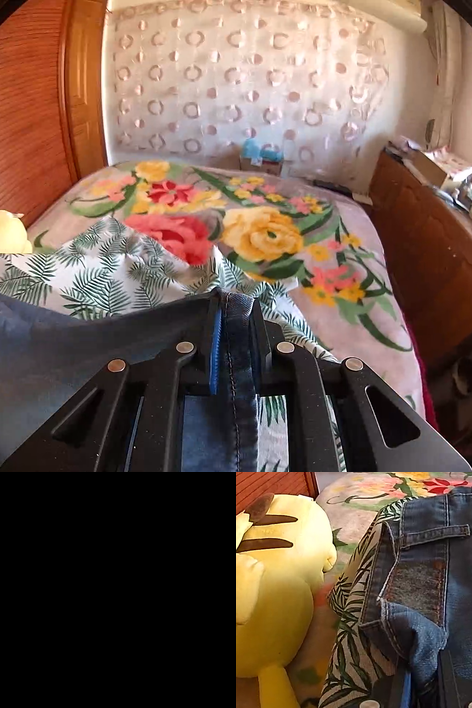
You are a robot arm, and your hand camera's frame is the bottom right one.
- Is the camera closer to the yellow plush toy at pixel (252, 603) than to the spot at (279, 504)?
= yes
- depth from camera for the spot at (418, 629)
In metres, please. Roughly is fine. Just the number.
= 0.11
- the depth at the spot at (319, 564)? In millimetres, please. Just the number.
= 513
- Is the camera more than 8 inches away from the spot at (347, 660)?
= no
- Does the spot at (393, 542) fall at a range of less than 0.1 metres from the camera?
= no
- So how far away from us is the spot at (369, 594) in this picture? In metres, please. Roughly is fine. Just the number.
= 0.17
